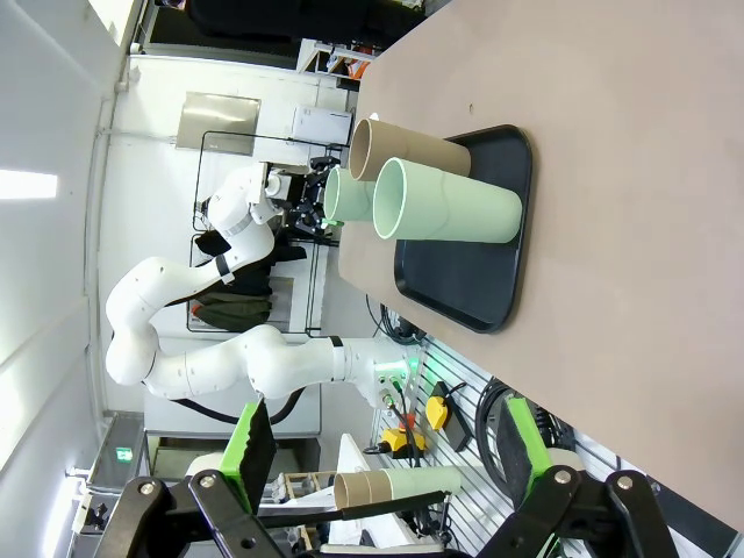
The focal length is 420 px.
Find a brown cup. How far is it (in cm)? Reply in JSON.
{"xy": [378, 142], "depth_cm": 50.7}
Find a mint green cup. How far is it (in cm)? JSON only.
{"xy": [422, 202], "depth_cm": 40.9}
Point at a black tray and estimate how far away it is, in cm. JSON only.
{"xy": [460, 279], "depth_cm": 59.4}
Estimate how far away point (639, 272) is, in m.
0.320
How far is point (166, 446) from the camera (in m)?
3.992
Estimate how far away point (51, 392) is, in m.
2.504
